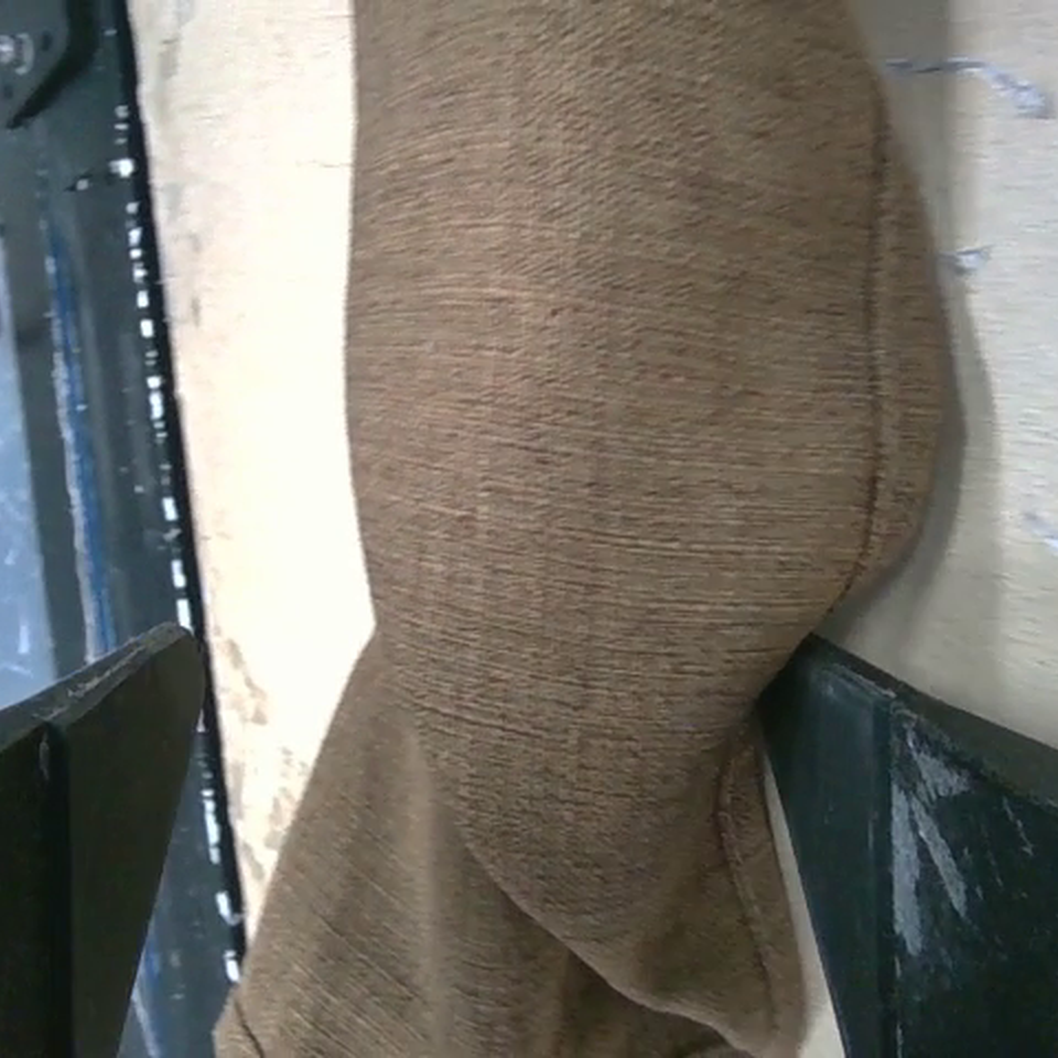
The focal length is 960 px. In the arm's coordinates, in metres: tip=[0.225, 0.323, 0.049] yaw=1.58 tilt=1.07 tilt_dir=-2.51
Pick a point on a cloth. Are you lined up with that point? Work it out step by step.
Cloth: pixel (649, 364)
Where the gripper would land if it went straight down: (479, 642)
Gap right in the image ~ 0.035 m
Gap up in the image ~ 0.041 m
Image right, in the arm's axes = (cos(yaw), sin(yaw)) = (cos(1.58), sin(1.58)) = (-0.009, 1.000)
Image up, in the arm's axes = (-sin(yaw), cos(yaw)) = (-1.000, -0.009)
Move = gap right * image right + gap up * image up = 0.035 * (-0.009, 1.000) + 0.041 * (-1.000, -0.009) = (-0.041, 0.035) m
Target = tip + move = (0.225, 0.323) + (-0.041, 0.035) = (0.184, 0.358) m
Length of the move = sqrt((-0.041)**2 + 0.035**2) = 0.054 m
Lined up (within 0.02 m)? 0.054 >= 0.02, so no
